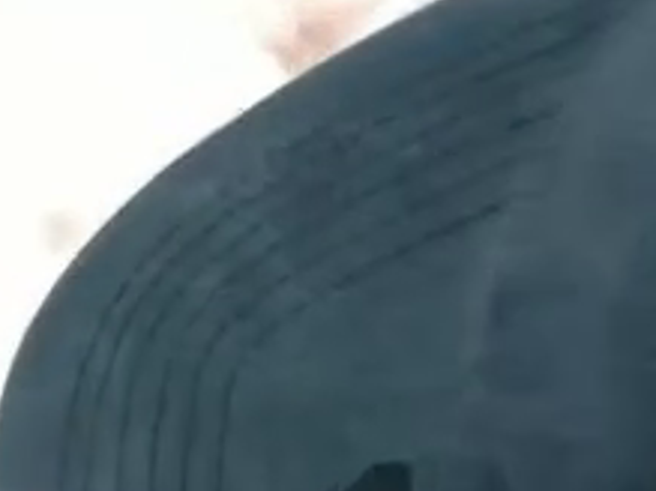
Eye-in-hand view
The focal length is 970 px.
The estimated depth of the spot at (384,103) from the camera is 0.136 metres.
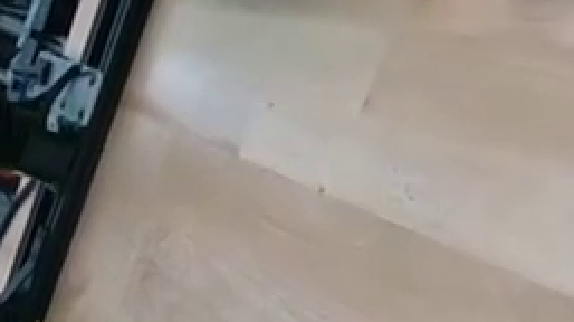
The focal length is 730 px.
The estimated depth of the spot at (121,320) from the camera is 0.533 metres.
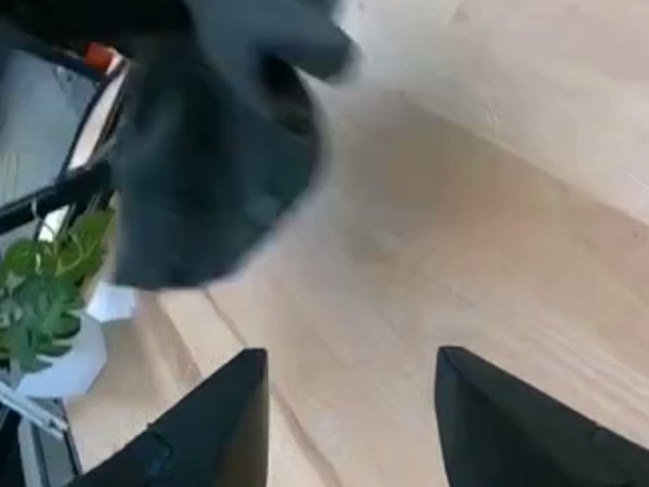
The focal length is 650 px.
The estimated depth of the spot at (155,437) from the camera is 0.071 metres.
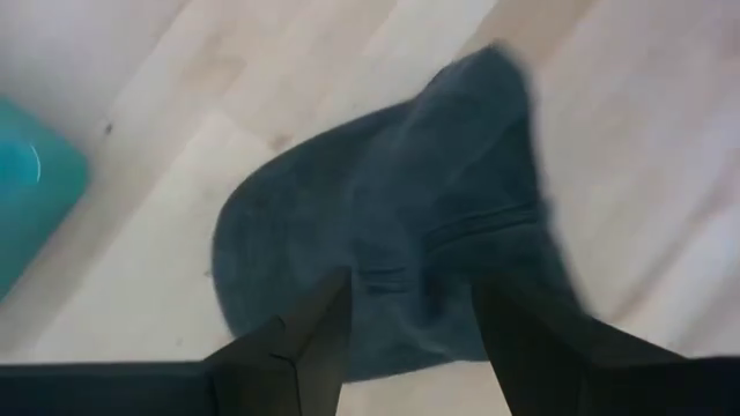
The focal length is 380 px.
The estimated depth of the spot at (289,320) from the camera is 0.073 metres.
